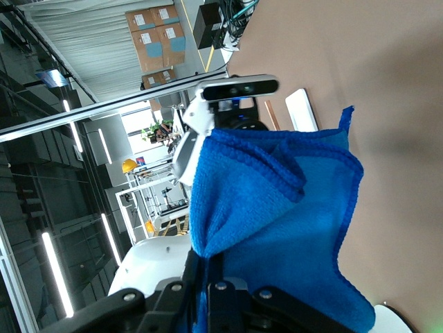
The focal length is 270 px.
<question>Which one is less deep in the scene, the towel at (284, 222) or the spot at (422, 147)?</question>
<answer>The towel at (284, 222), I think.</answer>
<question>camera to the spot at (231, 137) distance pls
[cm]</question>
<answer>Maybe 14.2 cm.</answer>
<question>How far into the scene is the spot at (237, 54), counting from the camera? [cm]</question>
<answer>The spot at (237, 54) sits about 114.3 cm away.</answer>
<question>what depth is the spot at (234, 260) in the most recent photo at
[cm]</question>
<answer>That's 14.6 cm.</answer>
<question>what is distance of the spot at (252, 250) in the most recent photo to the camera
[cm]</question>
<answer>Somewhere near 14.8 cm.</answer>
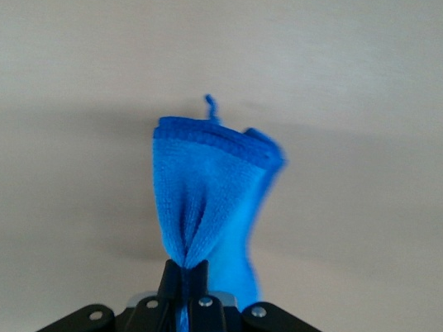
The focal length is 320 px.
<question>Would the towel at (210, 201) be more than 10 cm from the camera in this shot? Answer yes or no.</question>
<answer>yes</answer>
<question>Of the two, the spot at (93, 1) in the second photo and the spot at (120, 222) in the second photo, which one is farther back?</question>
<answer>The spot at (120, 222) in the second photo is the more distant one.</answer>
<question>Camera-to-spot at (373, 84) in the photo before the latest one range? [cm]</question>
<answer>I'd estimate 52.4 cm.</answer>
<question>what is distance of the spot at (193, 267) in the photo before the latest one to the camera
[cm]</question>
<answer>Around 13.7 cm.</answer>
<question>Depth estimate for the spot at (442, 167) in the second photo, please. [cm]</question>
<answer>32.8 cm, roughly.</answer>
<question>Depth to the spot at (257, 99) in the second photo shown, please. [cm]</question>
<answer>Approximately 32.7 cm.</answer>
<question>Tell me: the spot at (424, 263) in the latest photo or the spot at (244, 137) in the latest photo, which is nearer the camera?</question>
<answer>the spot at (244, 137) in the latest photo</answer>
